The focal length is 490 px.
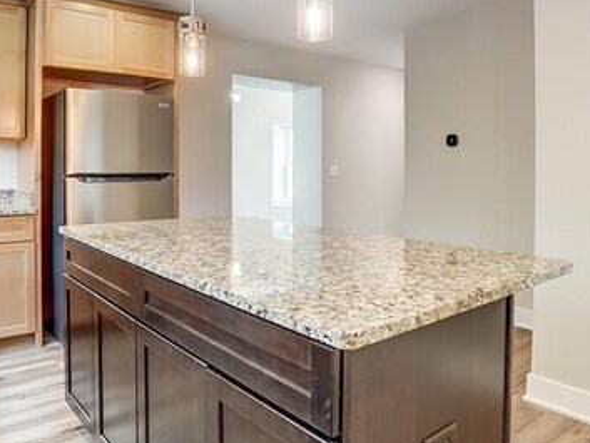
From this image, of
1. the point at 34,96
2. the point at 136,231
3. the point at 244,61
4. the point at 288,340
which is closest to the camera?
the point at 288,340

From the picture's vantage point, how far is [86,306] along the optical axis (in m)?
1.99

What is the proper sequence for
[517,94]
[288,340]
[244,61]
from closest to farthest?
[288,340] < [517,94] < [244,61]

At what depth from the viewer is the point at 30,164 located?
3180mm

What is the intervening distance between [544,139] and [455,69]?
5.72 feet

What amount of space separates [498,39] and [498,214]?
1.36m

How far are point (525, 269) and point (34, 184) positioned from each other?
2.99 metres

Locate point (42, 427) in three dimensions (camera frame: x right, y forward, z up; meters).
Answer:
(-1.16, 2.28, -0.93)

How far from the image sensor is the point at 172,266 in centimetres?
132

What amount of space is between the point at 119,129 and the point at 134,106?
0.65 ft

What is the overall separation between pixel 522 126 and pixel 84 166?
3121 mm

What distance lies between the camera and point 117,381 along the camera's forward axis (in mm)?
1762

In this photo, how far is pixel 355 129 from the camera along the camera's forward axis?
5.59 m

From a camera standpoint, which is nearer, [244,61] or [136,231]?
[136,231]

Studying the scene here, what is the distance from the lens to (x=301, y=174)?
5575 millimetres

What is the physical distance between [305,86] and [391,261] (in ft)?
13.3

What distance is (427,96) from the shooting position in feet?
13.8

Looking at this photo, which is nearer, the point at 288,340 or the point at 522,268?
the point at 288,340

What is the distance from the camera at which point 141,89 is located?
3.83 meters

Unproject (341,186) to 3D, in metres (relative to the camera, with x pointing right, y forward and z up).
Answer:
(0.52, 5.53, 0.42)

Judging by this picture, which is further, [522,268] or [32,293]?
[32,293]

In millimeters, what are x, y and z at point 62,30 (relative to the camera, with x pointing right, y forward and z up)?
(-1534, 3040, 1262)

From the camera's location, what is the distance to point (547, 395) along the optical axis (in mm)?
2578
